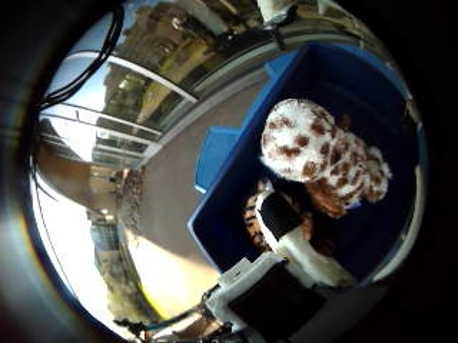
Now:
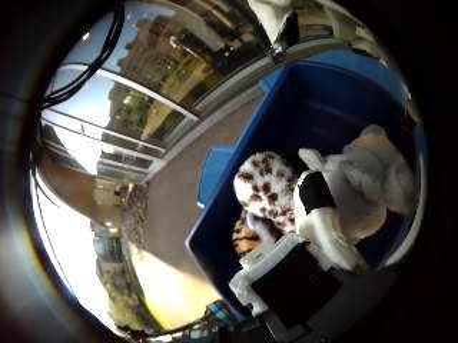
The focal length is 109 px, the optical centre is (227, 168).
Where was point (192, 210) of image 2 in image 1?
[191, 194]
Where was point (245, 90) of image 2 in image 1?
[248, 73]
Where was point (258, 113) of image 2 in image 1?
[279, 80]
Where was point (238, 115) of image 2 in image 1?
[239, 98]
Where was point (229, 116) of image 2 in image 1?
[230, 99]
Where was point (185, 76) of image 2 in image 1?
[184, 58]
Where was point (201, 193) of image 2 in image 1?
[199, 176]
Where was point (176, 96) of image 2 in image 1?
[175, 77]
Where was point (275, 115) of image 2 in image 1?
[294, 86]
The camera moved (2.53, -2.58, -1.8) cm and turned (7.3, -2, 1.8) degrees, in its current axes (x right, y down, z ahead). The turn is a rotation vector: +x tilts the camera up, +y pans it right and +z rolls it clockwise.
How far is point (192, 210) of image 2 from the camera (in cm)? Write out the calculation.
Same point in image 1: (191, 194)
Lens distortion: small
Without the rotation = (191, 194) rotated by (-7.3, 2, -1.8) degrees = (195, 210)
Disparity in x = 195 - 192 = 3 px, too small to triangulate
Estimated depth ≈ 148.3 cm
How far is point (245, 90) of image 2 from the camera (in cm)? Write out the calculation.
Same point in image 1: (248, 73)
Lens distortion: too large to triangulate
Estimated depth ≈ 107.3 cm
